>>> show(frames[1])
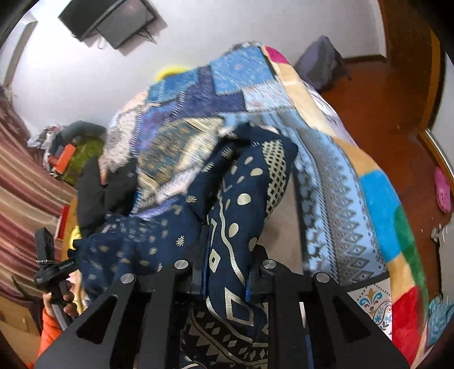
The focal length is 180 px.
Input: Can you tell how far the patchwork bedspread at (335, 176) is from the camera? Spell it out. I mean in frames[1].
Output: seventeen centimetres
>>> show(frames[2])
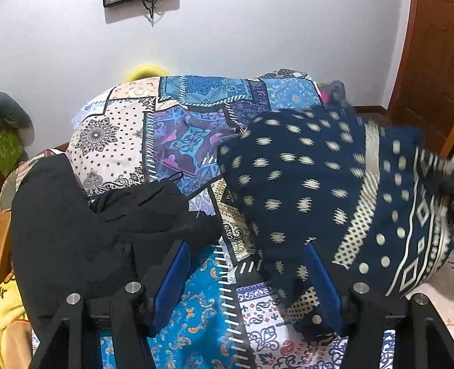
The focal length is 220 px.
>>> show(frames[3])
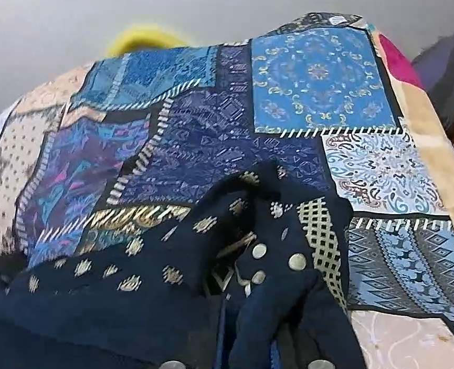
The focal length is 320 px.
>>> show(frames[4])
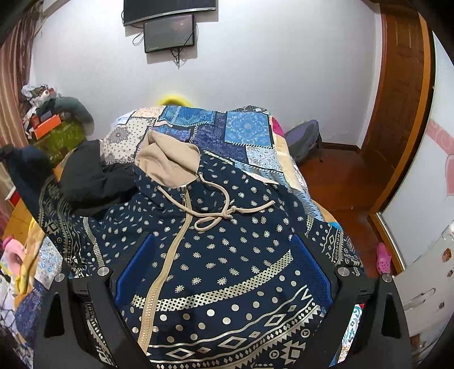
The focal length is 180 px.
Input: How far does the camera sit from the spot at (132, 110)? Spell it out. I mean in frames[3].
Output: forty-six centimetres
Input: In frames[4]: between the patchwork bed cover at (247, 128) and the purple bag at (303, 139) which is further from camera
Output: the purple bag
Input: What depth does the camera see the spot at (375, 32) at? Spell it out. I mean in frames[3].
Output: forty-seven centimetres
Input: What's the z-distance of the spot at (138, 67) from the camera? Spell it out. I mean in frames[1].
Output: one hundred two centimetres
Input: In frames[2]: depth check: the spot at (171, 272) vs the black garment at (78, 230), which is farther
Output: the black garment at (78, 230)
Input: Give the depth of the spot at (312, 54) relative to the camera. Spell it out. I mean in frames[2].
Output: one hundred twenty-six centimetres
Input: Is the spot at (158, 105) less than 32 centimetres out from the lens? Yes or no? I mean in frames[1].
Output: no
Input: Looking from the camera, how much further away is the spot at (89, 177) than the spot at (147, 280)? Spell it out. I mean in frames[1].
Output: forty centimetres
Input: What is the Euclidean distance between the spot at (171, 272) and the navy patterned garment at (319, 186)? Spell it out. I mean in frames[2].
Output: fourteen centimetres
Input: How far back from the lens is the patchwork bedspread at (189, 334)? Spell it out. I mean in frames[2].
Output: nineteen centimetres
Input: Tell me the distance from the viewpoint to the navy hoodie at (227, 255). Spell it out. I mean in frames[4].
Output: twenty-three centimetres
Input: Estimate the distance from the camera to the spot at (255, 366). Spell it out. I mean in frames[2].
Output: fifteen centimetres
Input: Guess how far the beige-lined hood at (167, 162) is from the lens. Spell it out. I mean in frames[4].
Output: thirty-nine centimetres
